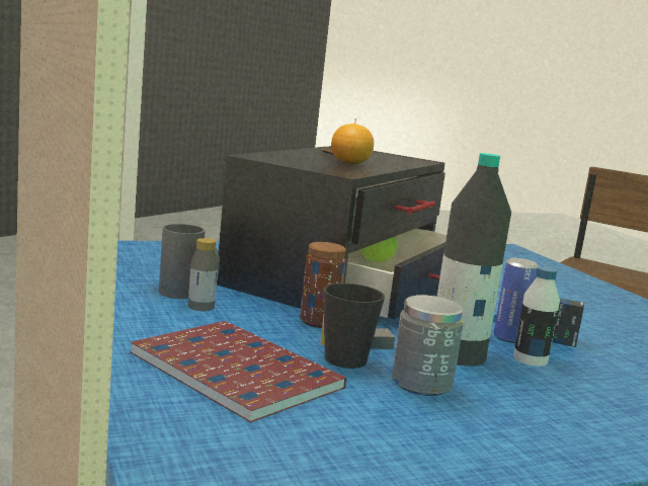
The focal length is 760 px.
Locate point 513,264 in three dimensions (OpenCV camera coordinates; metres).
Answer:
(0.307, 0.035, 1.226)

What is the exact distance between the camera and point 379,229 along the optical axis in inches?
52.13

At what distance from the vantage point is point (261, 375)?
0.97m

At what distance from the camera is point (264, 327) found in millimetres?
1191

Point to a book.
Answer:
[238, 369]

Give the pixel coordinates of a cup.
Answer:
(350, 323)

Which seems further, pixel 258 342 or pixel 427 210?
pixel 427 210

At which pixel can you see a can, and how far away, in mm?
(513, 297), 1231 mm

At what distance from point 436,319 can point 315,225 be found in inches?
13.74

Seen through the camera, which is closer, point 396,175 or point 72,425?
point 72,425

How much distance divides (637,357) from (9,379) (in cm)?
204.7

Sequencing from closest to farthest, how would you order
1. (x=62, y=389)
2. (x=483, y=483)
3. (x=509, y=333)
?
(x=62, y=389) < (x=483, y=483) < (x=509, y=333)

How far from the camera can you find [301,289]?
1.29 metres

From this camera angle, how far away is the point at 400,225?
1412mm

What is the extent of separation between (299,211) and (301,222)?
19mm

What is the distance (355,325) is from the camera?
3.427ft

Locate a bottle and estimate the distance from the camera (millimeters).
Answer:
(476, 256), 1089 millimeters

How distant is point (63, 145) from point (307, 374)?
457 millimetres

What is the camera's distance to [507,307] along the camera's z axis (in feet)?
4.07

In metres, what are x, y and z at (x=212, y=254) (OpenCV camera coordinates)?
(-0.180, 0.019, 1.221)

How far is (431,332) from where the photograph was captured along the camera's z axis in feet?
3.22
